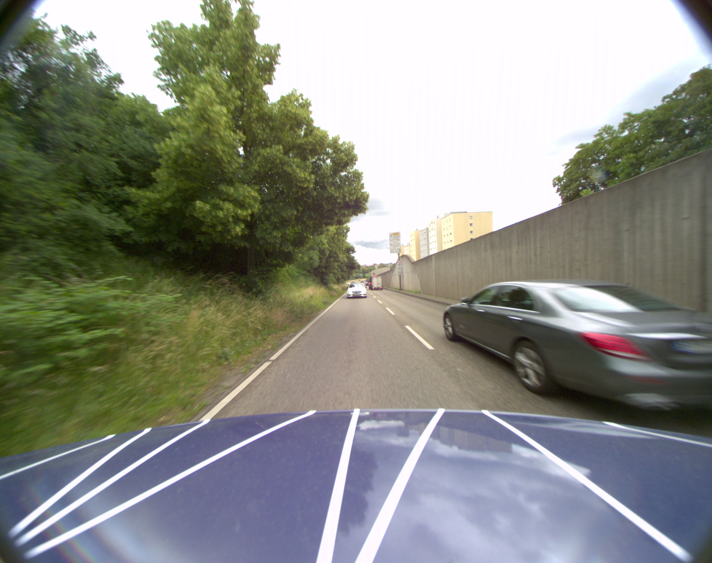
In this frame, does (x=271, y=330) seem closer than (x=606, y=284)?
No

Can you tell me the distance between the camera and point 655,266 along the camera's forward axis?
4.80 meters

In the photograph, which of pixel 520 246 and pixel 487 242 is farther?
pixel 487 242

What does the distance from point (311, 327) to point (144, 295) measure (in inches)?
197

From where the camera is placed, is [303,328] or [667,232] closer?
[667,232]

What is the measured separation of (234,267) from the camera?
42.0 ft

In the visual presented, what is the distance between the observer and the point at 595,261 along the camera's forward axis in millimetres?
6008

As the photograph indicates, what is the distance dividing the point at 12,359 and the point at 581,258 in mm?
10177

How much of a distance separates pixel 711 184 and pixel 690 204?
37 centimetres

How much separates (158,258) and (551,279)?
516 inches

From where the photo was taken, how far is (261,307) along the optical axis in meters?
9.50

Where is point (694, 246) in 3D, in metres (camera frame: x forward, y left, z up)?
(4.20, -5.67, 0.63)

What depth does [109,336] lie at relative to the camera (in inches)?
154

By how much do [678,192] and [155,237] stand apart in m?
12.3

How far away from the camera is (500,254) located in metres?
10.1

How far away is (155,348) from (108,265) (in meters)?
2.61

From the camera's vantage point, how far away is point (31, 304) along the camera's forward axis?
3.48m

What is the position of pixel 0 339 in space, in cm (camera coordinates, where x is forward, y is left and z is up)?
(215, 307, -47)

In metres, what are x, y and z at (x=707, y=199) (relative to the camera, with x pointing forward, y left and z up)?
(4.05, -5.67, 1.37)

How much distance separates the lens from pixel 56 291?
4.53 m

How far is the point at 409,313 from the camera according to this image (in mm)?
11989

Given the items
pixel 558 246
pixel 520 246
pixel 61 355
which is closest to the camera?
pixel 61 355

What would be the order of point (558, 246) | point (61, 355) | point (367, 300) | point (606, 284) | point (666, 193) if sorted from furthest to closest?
1. point (367, 300)
2. point (558, 246)
3. point (606, 284)
4. point (666, 193)
5. point (61, 355)
